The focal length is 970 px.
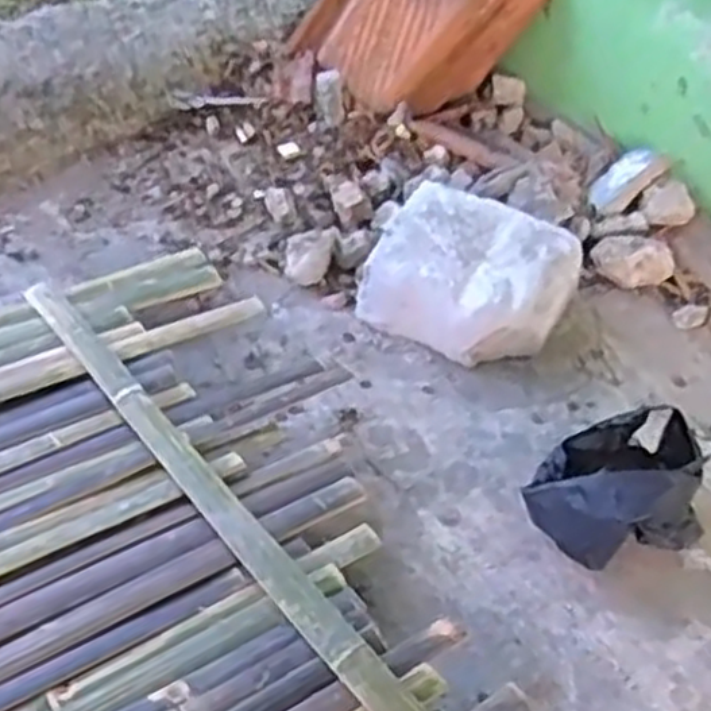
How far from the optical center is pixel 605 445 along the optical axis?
3.415ft

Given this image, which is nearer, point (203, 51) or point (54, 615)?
point (54, 615)

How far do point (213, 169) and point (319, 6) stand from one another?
357 millimetres

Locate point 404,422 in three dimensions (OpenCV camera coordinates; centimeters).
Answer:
(5.6, 8.0, 111.7)

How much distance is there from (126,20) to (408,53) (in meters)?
0.441

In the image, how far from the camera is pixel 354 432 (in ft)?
3.605

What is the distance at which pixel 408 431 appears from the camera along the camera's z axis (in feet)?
3.628

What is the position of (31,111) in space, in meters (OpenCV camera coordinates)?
(-0.457, -0.338, 1.414)

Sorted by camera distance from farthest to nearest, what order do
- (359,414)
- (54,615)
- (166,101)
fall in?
(166,101)
(359,414)
(54,615)

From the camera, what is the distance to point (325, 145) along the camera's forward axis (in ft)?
4.914

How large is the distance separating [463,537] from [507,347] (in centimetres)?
29.6

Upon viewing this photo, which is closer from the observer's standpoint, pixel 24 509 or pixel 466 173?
pixel 24 509

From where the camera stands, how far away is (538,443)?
1129 millimetres

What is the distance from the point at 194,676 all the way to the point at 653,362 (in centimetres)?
73.9

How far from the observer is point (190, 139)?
1.495 m

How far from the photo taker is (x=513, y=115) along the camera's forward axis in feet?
5.241

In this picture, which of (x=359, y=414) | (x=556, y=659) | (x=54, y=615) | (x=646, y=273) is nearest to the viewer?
(x=54, y=615)

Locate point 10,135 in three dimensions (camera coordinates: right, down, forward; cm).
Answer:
(-48.0, -29.9, 138.7)

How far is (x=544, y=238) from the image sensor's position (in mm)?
1246

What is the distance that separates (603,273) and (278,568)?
71.6cm

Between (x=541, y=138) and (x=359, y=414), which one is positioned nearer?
(x=359, y=414)

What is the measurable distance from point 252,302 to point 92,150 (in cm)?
43.5

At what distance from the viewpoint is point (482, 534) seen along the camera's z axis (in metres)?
1.000
